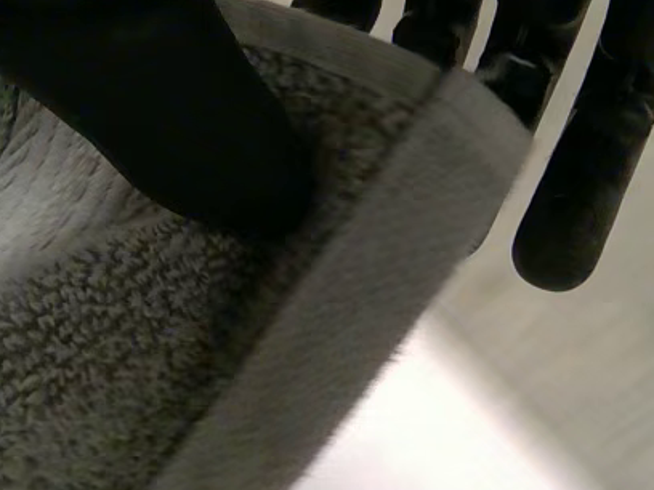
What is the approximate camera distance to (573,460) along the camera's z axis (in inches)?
20.28

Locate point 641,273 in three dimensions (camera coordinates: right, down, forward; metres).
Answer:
(0.251, 0.022, 0.489)

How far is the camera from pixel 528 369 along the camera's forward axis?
536 mm

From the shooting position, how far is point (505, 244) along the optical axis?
1.796 feet

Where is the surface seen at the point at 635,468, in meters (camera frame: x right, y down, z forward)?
(0.250, 0.181, 0.491)

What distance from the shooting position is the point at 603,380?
50.4cm

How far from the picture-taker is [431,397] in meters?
0.488

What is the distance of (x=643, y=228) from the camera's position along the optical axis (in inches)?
19.25

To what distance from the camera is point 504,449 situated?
49.0 cm

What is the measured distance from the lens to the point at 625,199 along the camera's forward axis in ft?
1.630

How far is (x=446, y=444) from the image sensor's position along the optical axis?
45.1 cm

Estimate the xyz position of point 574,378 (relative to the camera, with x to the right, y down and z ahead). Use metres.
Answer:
(0.208, 0.112, 0.516)
